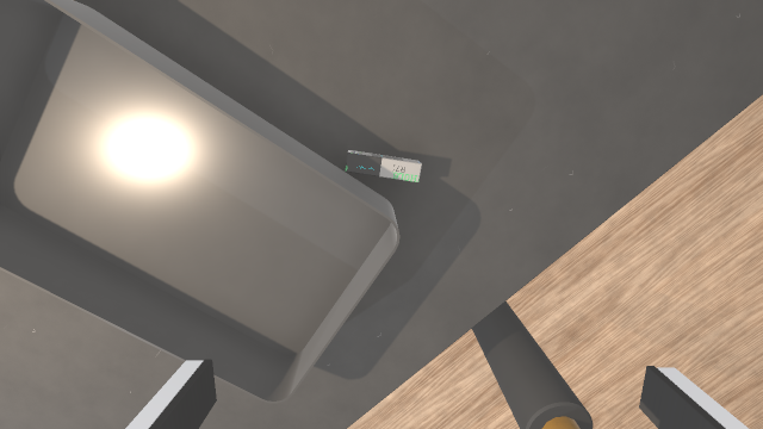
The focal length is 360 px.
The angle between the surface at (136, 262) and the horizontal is 0 degrees.
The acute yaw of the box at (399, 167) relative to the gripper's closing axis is 9 degrees.
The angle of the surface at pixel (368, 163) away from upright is 90 degrees.
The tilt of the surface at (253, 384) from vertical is 0 degrees.
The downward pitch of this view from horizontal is 75 degrees.
